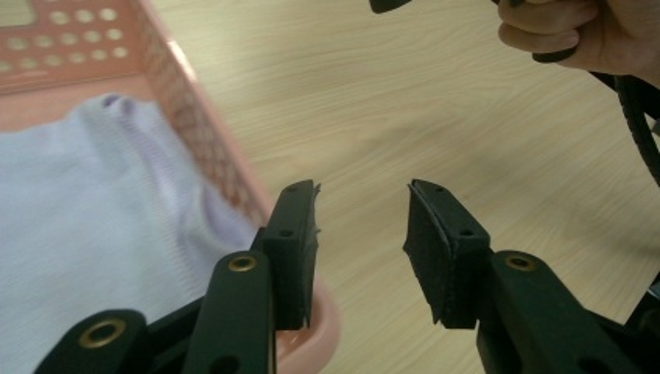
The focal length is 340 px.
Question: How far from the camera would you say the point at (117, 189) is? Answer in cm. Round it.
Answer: 22 centimetres

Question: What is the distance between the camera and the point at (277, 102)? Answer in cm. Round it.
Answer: 32 centimetres

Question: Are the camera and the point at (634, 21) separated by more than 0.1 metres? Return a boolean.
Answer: True

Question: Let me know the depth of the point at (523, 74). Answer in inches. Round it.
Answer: 18 inches

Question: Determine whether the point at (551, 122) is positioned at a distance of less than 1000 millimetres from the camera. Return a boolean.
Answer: True

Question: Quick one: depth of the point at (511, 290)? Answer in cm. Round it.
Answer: 6 centimetres

